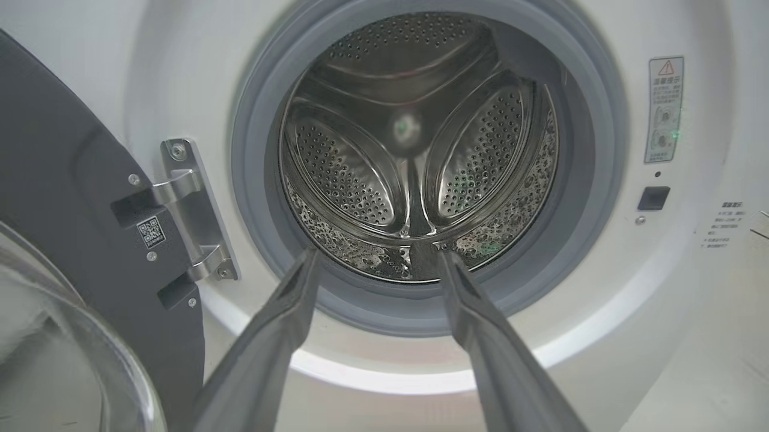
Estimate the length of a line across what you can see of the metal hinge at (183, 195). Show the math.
Real size ≈ 12.2 cm
Edge pixels: (166, 140), (210, 275)
Apparent size = √((210 - 166)² + (275 - 140)²) = 142 px
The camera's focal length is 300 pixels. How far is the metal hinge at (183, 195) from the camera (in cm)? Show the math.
Depth = focal length × real size / apparent size = 300 × 12.2 / 142 = 25.8 cm
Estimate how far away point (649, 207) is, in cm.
24.4
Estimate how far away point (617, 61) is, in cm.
19.6
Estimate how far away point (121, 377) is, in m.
0.159
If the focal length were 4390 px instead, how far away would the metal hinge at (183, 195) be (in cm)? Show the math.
Depth = focal length × real size / apparent size = 4390 × 12.2 / 142 = 377.2 cm
